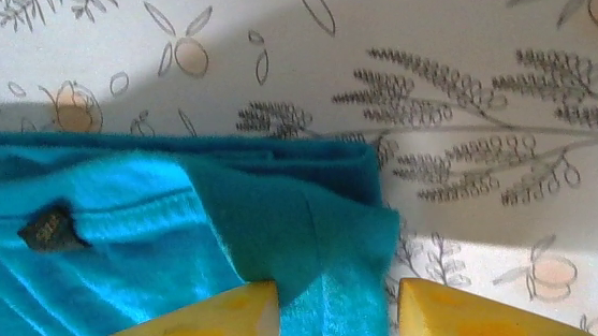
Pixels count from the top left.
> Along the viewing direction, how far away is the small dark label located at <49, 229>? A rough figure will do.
12 centimeters
